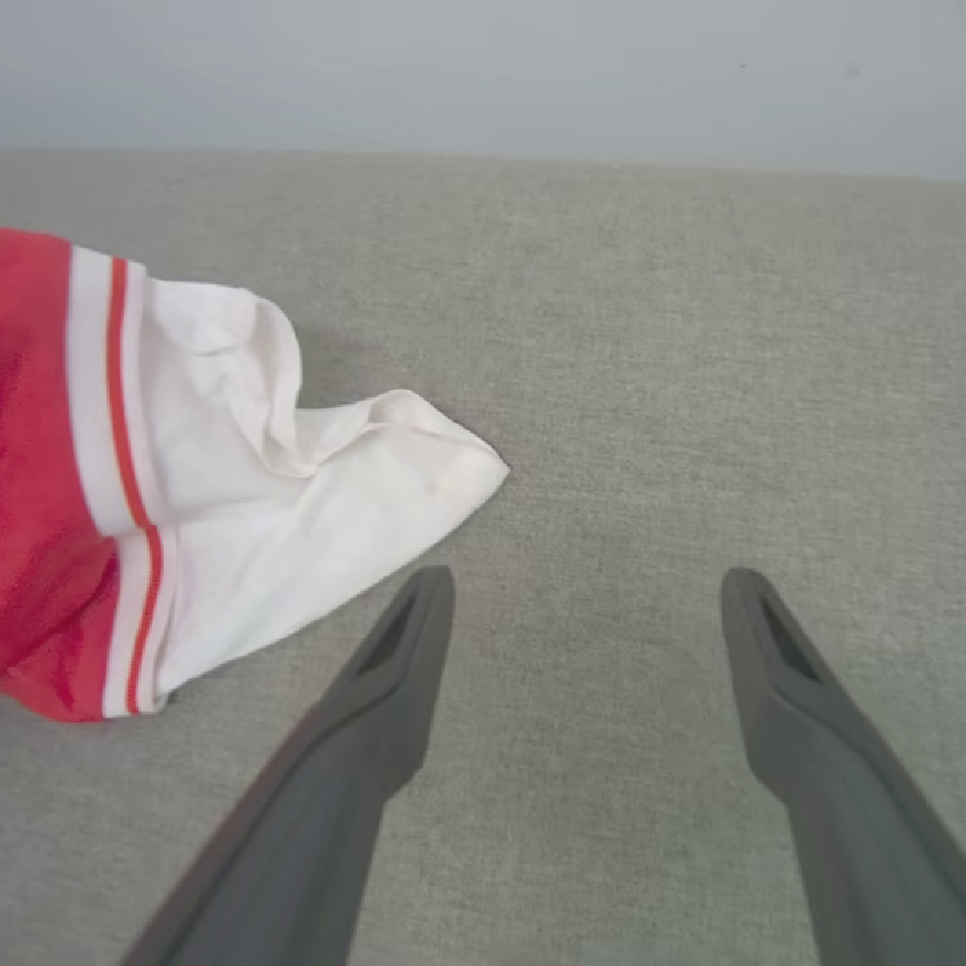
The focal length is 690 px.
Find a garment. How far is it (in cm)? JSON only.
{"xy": [37, 506], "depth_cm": 17.7}
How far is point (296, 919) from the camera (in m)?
0.061
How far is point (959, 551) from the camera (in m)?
0.216
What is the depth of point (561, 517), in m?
0.222
